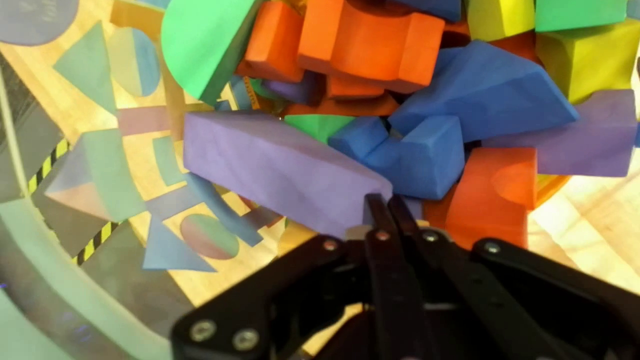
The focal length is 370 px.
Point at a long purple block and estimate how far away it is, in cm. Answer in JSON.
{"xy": [280, 167], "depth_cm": 18.7}
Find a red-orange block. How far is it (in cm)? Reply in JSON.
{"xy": [487, 192], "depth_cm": 16.6}
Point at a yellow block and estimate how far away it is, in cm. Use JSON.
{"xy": [590, 59], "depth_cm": 15.9}
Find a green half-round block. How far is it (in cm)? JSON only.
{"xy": [203, 45], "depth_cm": 18.1}
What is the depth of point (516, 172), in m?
0.168
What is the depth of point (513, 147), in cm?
18.0
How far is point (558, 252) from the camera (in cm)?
28.7
